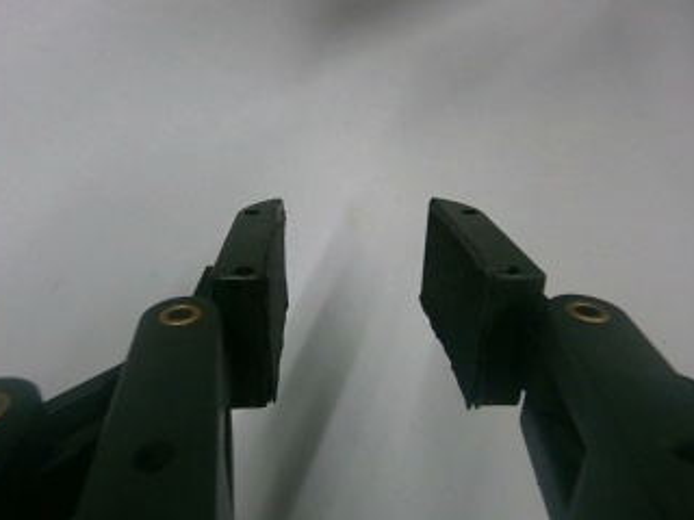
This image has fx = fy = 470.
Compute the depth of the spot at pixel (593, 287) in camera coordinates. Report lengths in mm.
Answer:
166 mm
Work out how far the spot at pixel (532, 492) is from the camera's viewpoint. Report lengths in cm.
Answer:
12.8 cm
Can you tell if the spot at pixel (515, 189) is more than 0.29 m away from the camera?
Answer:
No
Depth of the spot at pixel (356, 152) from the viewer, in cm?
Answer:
17.1 cm
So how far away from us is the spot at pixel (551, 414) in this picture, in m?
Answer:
0.071 m
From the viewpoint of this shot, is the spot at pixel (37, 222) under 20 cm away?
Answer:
Yes
